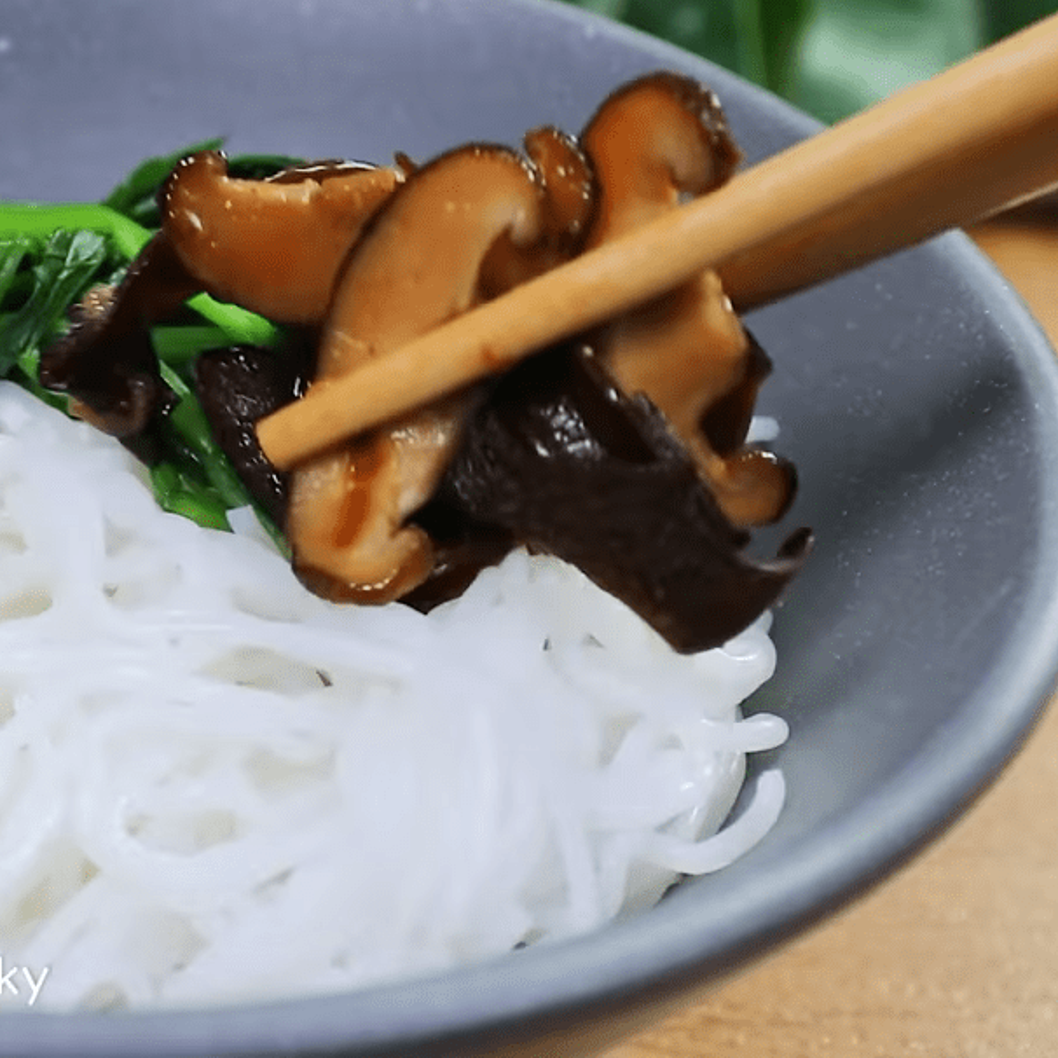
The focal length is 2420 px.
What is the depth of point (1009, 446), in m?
0.257
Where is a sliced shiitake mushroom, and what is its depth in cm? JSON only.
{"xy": [377, 323], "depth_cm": 24.8}
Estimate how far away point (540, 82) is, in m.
0.329
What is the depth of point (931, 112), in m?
0.235
